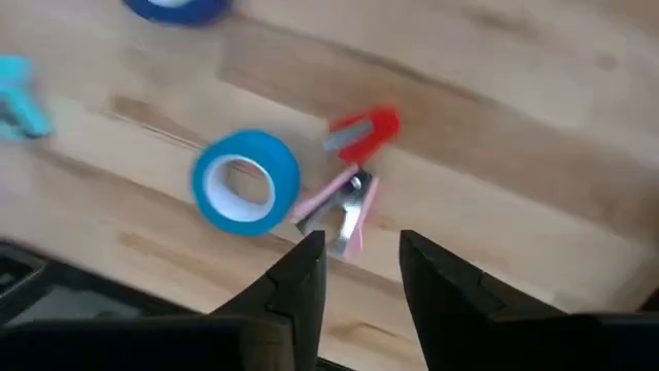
- the red stapler remover at pixel (362, 131) axial distance ahead of gripper: 0.093 m
- the pink stapler remover at pixel (345, 210) axial distance ahead of gripper: 0.096 m
- Up/down (gripper camera) from the gripper's centerline to the red stapler remover at pixel (362, 131): Up
- lateral move to align with the pink stapler remover at pixel (345, 210): 0.005 m left
